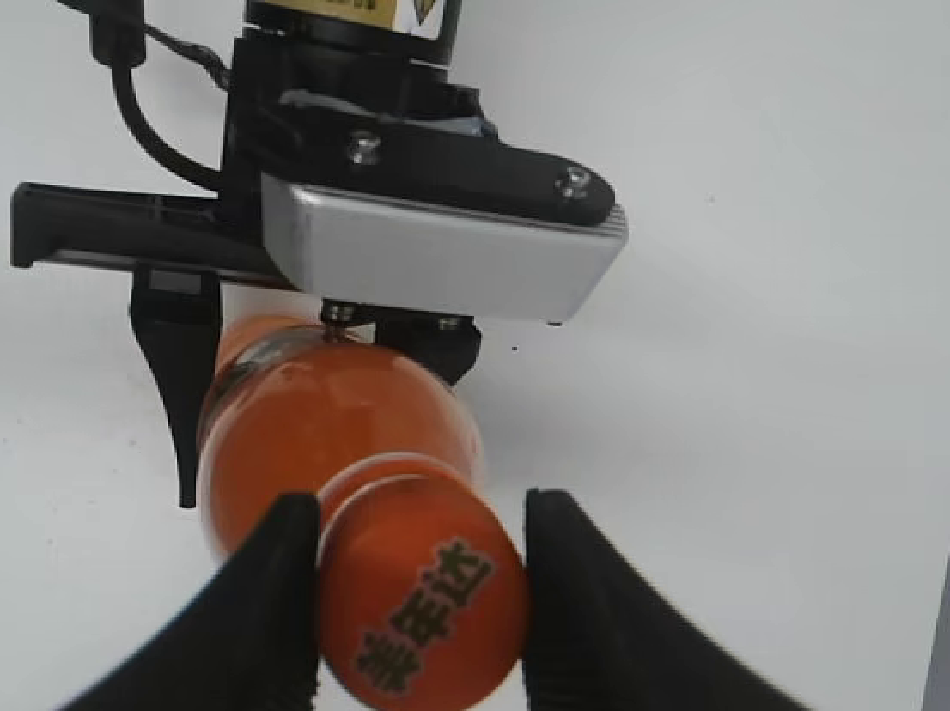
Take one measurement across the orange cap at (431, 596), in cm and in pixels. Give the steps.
True span ≈ 2.7 cm
Endpoints: (320, 596), (528, 596)
Span in the image = 528 − 320 = 208 px
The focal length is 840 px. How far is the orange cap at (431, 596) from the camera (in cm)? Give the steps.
Depth = focal length × true span ÷ span in the image = 840 × 2.7 ÷ 208 = 10.9 cm
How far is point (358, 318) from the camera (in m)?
0.224
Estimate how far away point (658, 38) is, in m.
0.375
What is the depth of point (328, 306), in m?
0.220
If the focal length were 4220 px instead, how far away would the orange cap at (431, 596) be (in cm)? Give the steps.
Depth = focal length × true span ÷ span in the image = 4220 × 2.7 ÷ 208 = 54.8 cm
